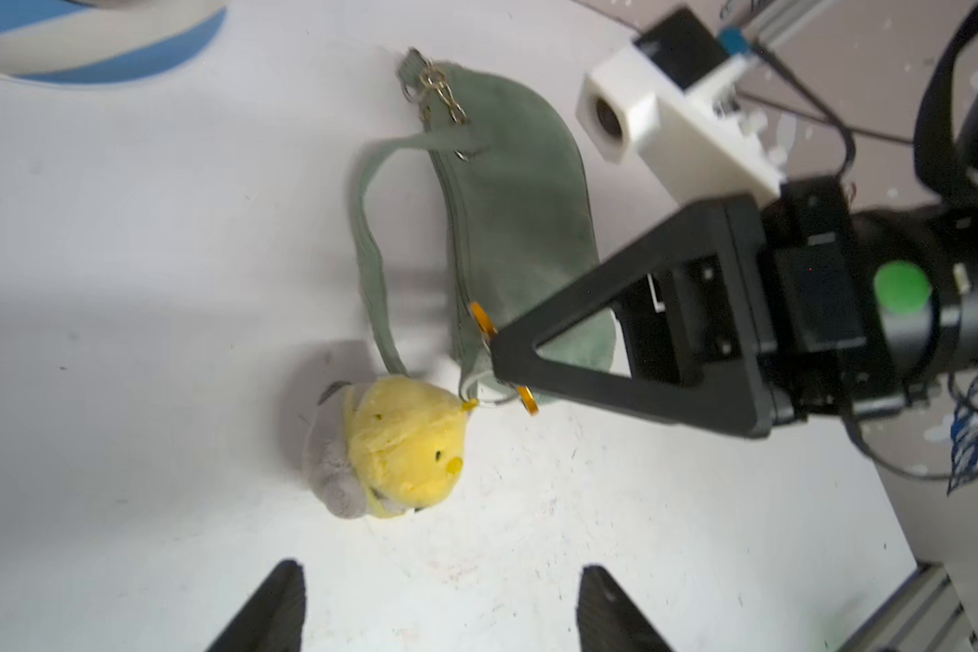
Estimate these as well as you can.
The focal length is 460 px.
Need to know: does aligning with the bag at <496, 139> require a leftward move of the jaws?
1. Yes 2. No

2.

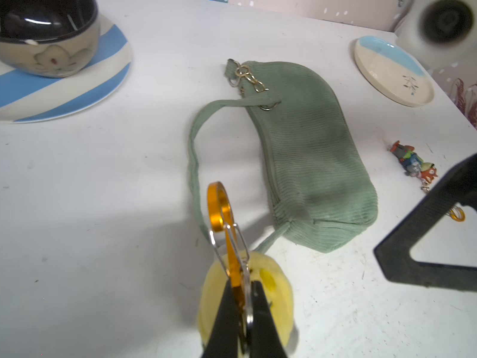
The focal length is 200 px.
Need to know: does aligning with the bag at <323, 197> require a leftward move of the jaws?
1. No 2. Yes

1.

